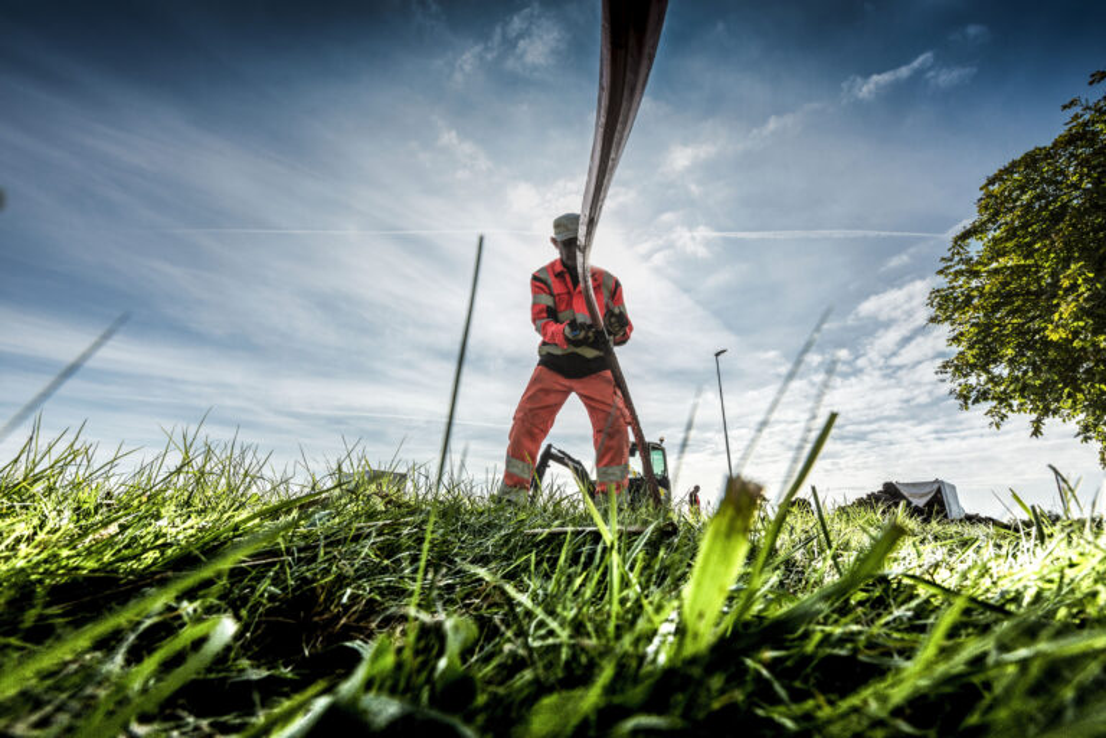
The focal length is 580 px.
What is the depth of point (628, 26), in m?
1.29
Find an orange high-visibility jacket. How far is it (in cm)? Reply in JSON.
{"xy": [568, 309], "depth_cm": 346.4}
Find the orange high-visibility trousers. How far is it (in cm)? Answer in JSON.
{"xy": [545, 415], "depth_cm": 318.0}
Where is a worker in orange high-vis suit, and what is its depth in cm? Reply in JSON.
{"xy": [569, 369], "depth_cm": 321.2}
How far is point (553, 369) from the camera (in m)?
3.23
